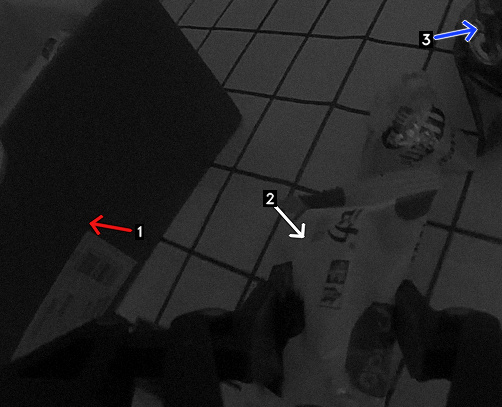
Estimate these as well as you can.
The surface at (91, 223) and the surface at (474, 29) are 181 mm apart.
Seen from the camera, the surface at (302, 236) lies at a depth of 134 mm.
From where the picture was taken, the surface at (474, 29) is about 163 mm away.
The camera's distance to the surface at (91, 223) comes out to 205 mm.
